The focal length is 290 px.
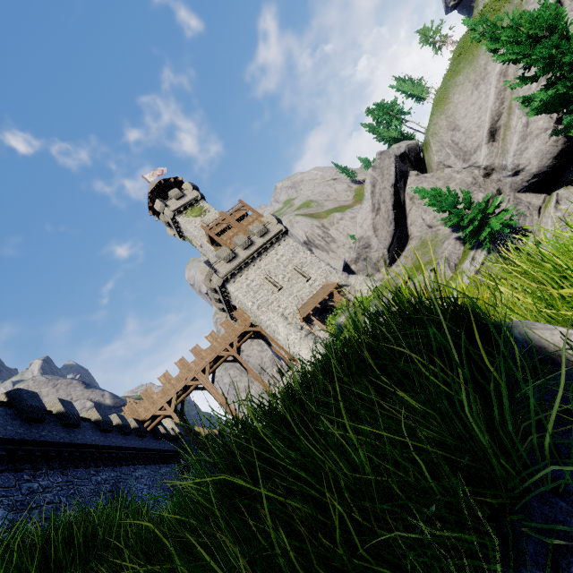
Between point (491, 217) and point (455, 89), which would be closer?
point (491, 217)

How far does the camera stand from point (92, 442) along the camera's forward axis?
1816cm

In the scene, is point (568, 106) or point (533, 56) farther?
point (568, 106)

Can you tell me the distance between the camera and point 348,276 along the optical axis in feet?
104

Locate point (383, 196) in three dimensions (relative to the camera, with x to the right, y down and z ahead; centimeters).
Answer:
(1259, -1166, 3712)

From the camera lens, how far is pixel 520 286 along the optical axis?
2.78m

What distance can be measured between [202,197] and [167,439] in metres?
31.8

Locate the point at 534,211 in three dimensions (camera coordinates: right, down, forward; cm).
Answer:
(2625, -790, 3027)

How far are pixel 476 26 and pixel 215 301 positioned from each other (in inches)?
1270

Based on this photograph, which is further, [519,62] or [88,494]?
[88,494]

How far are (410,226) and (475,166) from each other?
9460mm

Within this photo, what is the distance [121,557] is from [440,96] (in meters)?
48.9

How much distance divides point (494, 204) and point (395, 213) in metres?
11.9

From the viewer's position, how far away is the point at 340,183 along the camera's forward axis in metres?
72.5

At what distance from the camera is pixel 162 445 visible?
29.1 metres

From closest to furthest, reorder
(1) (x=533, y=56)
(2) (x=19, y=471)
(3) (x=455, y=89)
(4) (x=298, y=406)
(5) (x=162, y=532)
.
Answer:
(4) (x=298, y=406) → (5) (x=162, y=532) → (1) (x=533, y=56) → (2) (x=19, y=471) → (3) (x=455, y=89)

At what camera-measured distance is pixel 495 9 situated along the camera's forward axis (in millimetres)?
33875

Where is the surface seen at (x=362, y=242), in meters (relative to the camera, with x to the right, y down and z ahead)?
(10.19, -5.97, 38.59)

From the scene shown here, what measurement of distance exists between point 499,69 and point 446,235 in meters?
18.1

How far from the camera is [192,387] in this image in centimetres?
3123

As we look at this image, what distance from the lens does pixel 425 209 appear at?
119 ft

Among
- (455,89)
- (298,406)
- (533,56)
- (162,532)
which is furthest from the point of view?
(455,89)

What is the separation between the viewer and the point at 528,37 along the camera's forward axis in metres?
9.97
